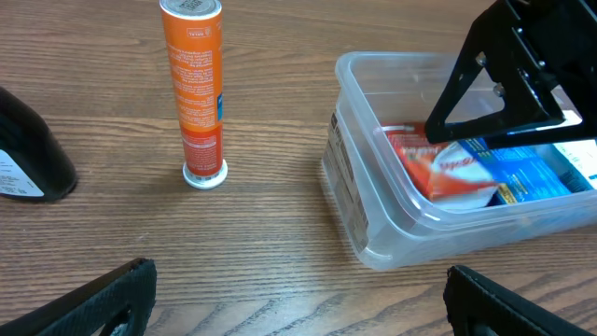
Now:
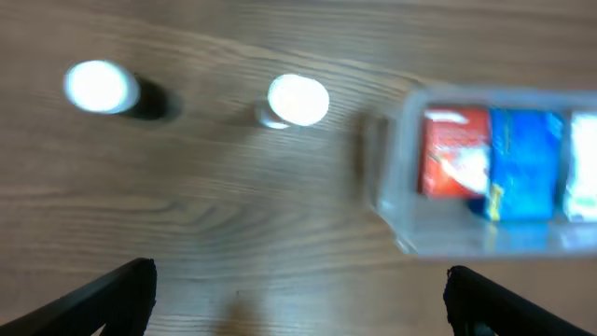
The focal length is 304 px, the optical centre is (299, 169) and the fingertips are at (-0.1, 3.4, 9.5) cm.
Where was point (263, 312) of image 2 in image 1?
out of view
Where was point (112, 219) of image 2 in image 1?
out of view
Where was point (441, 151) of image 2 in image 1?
[414, 152]
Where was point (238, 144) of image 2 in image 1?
[161, 214]
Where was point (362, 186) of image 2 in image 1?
[342, 240]
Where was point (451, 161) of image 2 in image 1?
[432, 159]
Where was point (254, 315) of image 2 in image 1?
out of view
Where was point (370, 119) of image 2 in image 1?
[322, 164]
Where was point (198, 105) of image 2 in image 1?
[105, 178]
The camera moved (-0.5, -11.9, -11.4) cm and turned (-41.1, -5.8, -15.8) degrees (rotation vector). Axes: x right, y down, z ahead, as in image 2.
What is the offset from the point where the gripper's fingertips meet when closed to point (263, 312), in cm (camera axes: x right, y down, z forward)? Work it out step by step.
Match in image 1: out of view, so can't triangulate
Depth ≈ 32.7 cm
Right of the camera = (x - centre x) · depth / focal length = (263 - 299) · 32.7 / 304 = -3.9 cm
Down from the camera = (y - centre y) · depth / focal length = (312 - 169) · 32.7 / 304 = 15.4 cm
From the fingertips = (right, down, depth) - fingertips = (-3.9, 15.4, 32.7) - (-0.1, 3.4, 9.5) = (-3.8, 12.0, 23.2) cm
If I closed now, would that point be between the fingertips? no
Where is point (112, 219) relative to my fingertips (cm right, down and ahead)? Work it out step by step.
Match in image 1: out of view, so can't triangulate
Depth ≈ 28.9 cm
Right of the camera ≈ -18.0 cm
Down from the camera ≈ 4.9 cm
From the fingertips = (right, down, depth) - fingertips = (-18.0, 4.9, 28.9) - (-0.1, 3.4, 9.5) = (-17.9, 1.5, 19.4) cm
If I closed now, would that point be between the fingertips? no
